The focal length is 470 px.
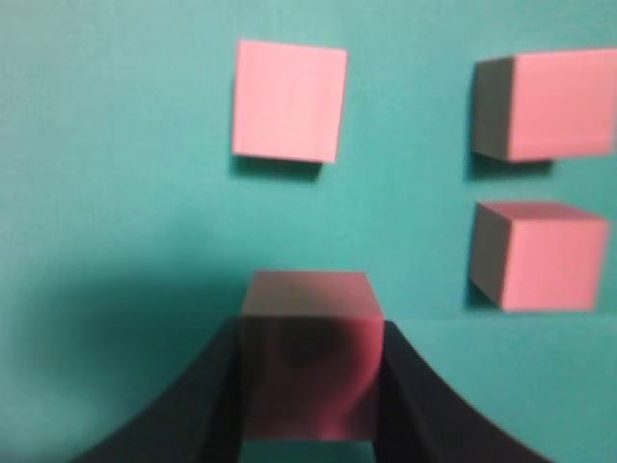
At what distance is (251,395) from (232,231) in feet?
0.27

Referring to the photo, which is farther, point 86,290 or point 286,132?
point 86,290

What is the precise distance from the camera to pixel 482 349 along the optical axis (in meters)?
0.19

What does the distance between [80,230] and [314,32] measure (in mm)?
107

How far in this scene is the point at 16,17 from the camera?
151 millimetres

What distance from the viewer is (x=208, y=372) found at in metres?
0.09

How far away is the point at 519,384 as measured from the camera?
0.645 feet

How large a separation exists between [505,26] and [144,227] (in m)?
0.14

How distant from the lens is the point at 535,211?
159 mm

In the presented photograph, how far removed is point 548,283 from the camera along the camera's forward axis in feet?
0.50

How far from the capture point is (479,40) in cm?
15.8

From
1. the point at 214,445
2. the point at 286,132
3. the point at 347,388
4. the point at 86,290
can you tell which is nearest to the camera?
the point at 214,445

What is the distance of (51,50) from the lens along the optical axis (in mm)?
154

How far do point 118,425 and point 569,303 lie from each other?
17.6cm

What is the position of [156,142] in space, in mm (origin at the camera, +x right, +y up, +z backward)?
(-53, 25, -164)

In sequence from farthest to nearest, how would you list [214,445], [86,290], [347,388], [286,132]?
[86,290] → [286,132] → [347,388] → [214,445]

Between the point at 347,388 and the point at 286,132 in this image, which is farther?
the point at 286,132

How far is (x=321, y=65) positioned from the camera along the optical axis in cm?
13.2

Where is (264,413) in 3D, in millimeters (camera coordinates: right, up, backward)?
(-10, -42, -100)

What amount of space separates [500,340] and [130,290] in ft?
0.48

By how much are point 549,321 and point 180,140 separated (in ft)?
0.52

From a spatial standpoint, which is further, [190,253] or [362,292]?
[190,253]

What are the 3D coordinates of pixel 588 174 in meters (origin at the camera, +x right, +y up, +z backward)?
(0.101, 0.015, -0.174)
